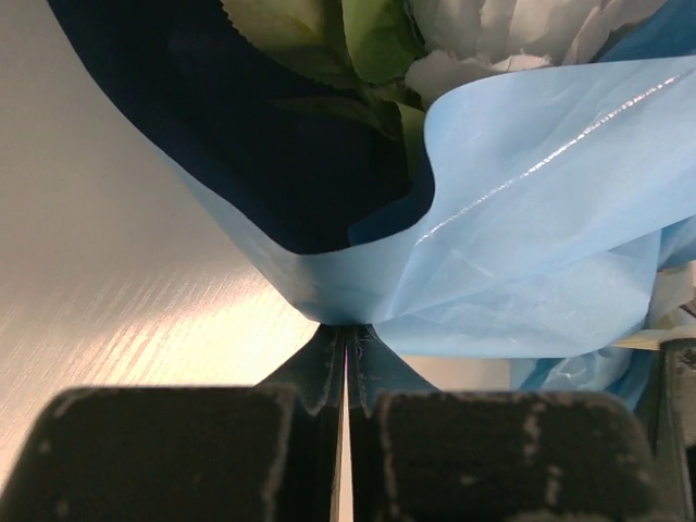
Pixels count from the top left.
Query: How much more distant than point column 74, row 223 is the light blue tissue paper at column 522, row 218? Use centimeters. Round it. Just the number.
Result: 3
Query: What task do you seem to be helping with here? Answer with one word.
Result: Wrapping
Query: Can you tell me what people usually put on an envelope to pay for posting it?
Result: A postage stamp
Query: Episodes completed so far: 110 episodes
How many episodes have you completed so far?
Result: 110 episodes
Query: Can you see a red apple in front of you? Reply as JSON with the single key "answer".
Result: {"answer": "no"}
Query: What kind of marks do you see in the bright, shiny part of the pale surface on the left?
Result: Fine streaky lines
